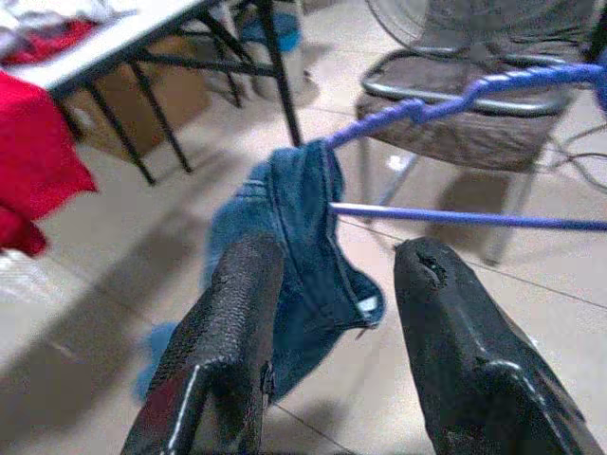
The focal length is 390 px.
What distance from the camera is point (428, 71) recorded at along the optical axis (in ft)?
3.000

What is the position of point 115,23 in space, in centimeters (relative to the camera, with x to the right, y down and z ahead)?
(-31.4, -33.7, 62.6)

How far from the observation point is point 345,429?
806mm

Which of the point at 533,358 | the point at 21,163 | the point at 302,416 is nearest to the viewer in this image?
the point at 533,358

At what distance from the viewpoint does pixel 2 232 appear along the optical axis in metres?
0.454

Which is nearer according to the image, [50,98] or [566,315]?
[50,98]

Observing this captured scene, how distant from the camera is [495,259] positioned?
100.3 cm

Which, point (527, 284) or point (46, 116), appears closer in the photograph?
point (46, 116)

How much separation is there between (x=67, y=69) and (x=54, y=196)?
0.178m

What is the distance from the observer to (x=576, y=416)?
0.056 meters

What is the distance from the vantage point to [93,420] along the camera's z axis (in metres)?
0.880

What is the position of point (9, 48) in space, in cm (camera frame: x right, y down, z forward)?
(-42.5, -25.8, 55.0)

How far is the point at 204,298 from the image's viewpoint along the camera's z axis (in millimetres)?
68

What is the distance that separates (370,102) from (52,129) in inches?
24.99

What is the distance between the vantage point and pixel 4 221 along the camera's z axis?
451 mm

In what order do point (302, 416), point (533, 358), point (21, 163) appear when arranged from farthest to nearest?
point (302, 416) → point (21, 163) → point (533, 358)

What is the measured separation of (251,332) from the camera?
0.064 m

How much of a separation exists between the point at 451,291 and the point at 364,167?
964 millimetres

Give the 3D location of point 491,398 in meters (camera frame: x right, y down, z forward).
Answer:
(0.028, 0.026, 0.058)

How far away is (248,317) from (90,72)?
58.8 centimetres

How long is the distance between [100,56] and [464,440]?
0.631 metres

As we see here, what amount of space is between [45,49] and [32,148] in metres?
0.178
